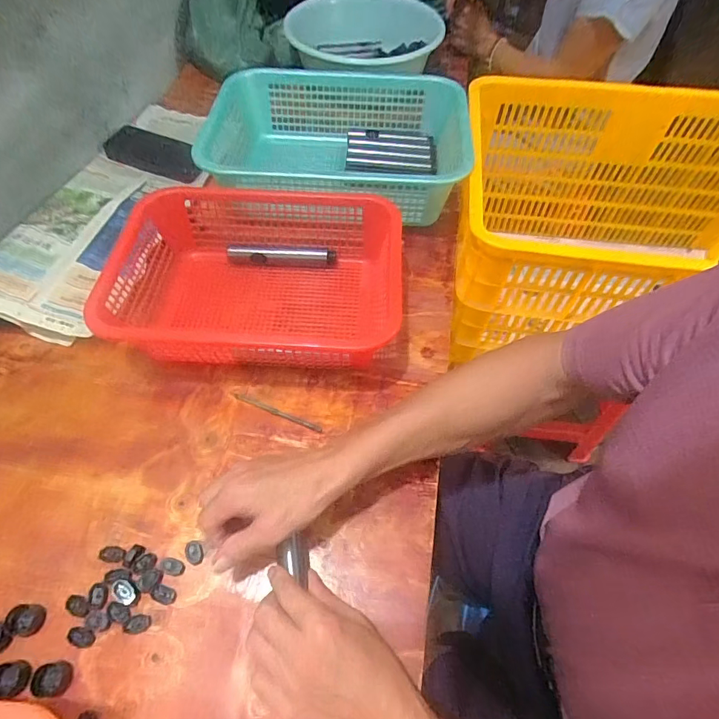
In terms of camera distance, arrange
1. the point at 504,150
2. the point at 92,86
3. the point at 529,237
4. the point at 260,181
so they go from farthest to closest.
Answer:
the point at 529,237
the point at 504,150
the point at 92,86
the point at 260,181

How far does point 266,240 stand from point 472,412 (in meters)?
0.393

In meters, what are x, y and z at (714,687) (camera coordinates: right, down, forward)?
(0.176, 0.163, 0.202)

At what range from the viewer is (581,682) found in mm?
308

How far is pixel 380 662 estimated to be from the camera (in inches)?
11.80

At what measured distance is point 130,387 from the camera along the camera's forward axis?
500 mm

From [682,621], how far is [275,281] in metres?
0.538

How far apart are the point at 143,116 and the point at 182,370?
0.548m

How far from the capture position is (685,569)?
0.229 metres

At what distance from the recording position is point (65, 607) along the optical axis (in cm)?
36.2

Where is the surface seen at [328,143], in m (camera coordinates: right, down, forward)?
(-0.060, -0.392, 0.807)

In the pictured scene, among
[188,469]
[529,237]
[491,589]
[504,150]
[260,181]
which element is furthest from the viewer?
[529,237]

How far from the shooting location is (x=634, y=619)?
260mm

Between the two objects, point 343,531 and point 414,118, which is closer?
point 343,531

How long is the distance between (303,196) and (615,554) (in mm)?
514

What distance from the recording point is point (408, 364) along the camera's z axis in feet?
1.746

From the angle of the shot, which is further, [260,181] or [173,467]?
[260,181]

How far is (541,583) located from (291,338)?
335 millimetres

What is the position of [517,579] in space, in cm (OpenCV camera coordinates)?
(18.6, 26.2, 48.7)

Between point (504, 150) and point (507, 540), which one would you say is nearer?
point (507, 540)

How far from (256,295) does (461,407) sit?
1.097ft

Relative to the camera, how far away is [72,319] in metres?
0.530

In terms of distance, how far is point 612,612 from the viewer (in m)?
0.281
